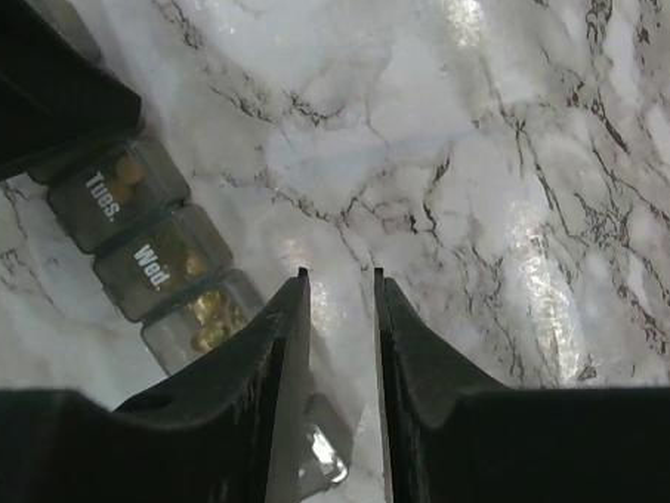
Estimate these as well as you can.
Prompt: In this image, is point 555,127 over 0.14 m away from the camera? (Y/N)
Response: Y.

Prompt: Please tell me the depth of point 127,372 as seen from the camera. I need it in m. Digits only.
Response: 0.241

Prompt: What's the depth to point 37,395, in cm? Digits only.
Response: 3.6

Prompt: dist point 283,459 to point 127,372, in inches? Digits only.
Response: 6.2

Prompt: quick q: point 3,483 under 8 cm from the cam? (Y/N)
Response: Y.

